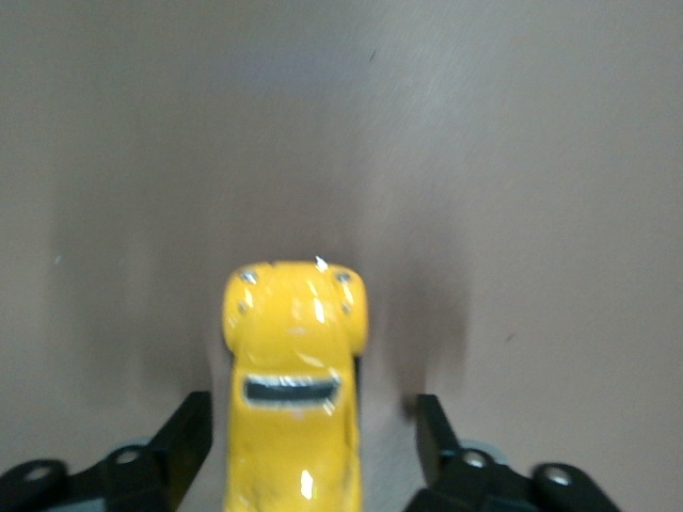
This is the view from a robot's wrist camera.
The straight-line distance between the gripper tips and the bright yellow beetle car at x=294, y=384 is 2.1 in.
